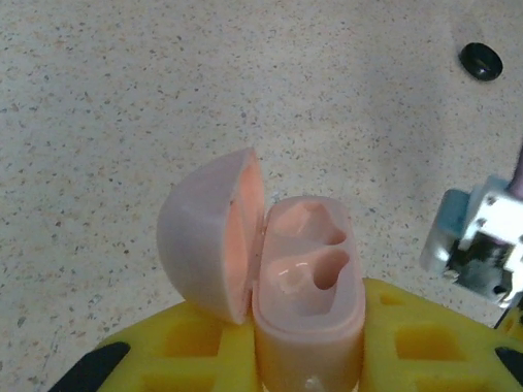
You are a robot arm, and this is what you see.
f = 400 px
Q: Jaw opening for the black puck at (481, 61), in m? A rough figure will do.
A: 0.05
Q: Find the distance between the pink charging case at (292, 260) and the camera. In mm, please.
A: 77
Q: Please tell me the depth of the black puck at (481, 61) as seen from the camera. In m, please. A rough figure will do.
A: 0.43
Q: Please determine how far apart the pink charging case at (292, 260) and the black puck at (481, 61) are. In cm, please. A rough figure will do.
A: 42
